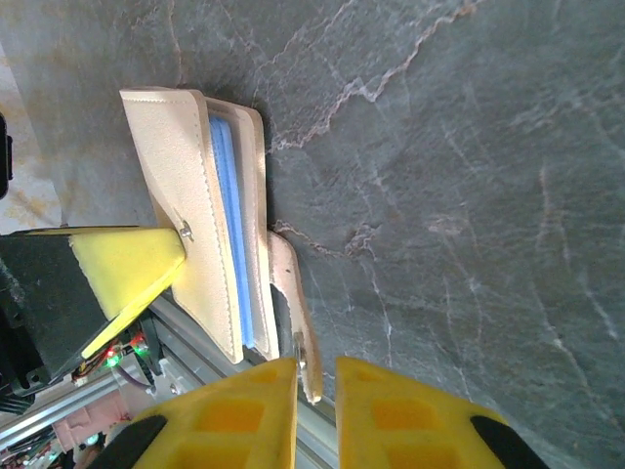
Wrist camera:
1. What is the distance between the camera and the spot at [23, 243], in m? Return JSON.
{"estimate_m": 0.14}
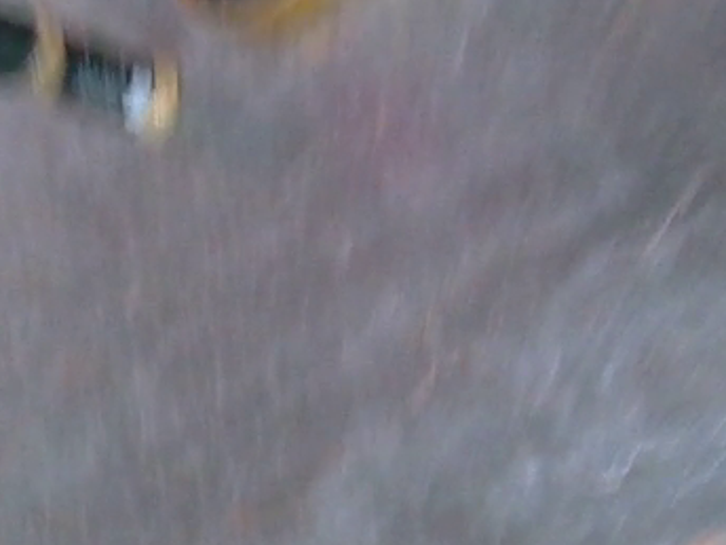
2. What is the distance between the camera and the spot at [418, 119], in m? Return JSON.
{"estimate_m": 0.32}
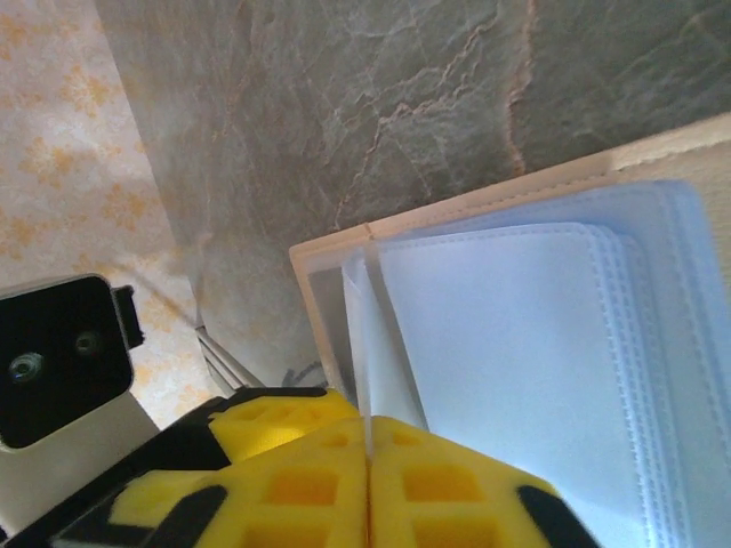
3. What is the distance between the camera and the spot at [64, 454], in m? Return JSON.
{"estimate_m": 0.13}
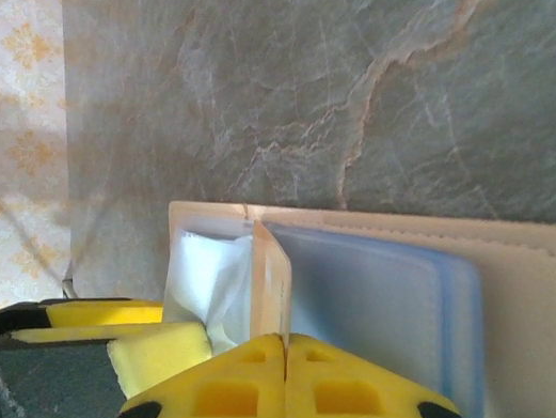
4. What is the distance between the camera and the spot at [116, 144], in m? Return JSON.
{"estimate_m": 0.30}
